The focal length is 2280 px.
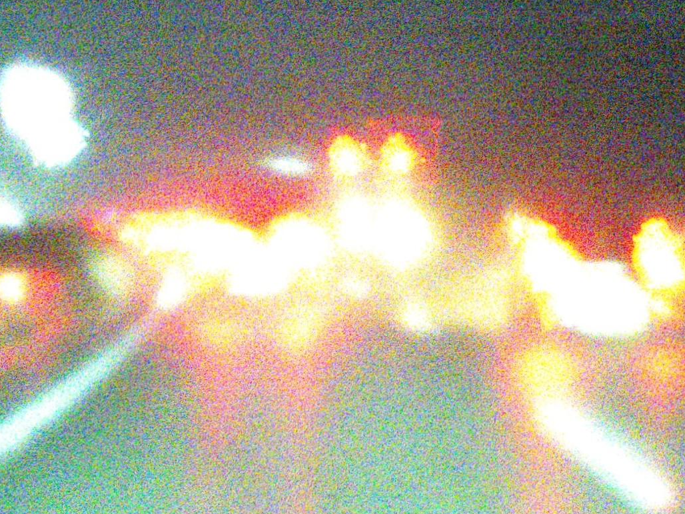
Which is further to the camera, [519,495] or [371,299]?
[371,299]

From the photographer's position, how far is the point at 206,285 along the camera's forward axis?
113ft

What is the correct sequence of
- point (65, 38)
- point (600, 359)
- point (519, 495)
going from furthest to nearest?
point (65, 38)
point (600, 359)
point (519, 495)

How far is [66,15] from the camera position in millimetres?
36535

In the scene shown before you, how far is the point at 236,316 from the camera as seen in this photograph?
3458 cm

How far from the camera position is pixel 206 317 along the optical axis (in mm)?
34448

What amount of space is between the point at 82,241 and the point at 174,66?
124 inches

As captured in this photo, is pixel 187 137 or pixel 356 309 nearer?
pixel 356 309

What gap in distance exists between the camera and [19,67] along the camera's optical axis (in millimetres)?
36492

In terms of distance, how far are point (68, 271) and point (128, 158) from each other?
2047mm

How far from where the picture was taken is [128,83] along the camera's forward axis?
36725mm

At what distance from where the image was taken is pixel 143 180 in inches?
1448

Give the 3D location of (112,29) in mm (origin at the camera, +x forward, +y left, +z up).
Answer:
(36677, 3686, 3635)

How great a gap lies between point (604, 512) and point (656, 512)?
42 centimetres

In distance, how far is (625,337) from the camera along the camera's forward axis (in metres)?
25.2

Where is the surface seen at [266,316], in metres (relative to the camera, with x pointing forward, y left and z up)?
(34.44, 1.14, -0.89)

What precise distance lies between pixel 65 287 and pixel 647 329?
13906mm

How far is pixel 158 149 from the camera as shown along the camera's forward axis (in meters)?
36.8

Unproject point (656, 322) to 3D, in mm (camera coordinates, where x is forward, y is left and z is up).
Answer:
(25240, -3476, -719)

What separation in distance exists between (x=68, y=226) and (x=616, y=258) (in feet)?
44.1

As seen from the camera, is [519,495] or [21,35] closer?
[519,495]

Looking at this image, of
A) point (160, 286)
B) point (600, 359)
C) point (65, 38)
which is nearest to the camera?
point (600, 359)

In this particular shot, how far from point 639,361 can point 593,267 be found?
115cm
